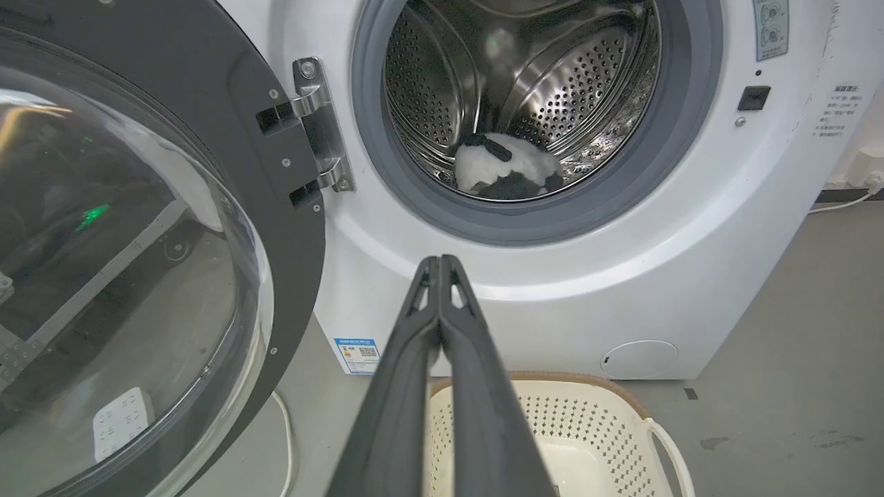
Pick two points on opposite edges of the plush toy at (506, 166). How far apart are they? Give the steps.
Actual size ≈ 18.0 cm
Edge pixels: (455, 166), (560, 166)
Size in the image = 560 - 455 = 105 px
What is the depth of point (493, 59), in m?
0.608
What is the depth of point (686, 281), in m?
0.415
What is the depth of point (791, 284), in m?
0.705
